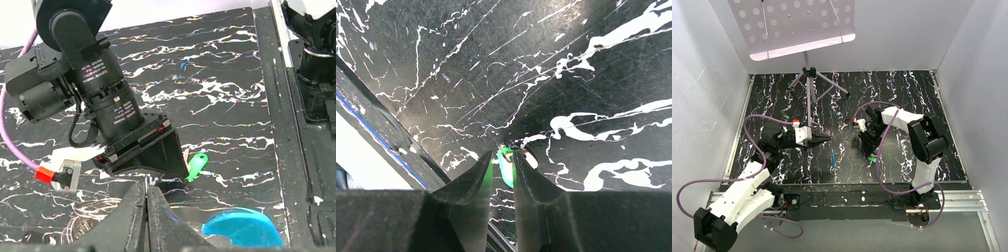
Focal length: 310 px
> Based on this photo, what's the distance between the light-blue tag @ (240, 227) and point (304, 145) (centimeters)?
33.5
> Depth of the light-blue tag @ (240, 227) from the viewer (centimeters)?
16.1
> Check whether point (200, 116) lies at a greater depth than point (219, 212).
Yes
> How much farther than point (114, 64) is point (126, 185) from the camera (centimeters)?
12.7
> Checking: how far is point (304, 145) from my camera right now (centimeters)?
45.6
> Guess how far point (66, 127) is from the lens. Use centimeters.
57.4
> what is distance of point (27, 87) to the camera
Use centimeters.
32.7
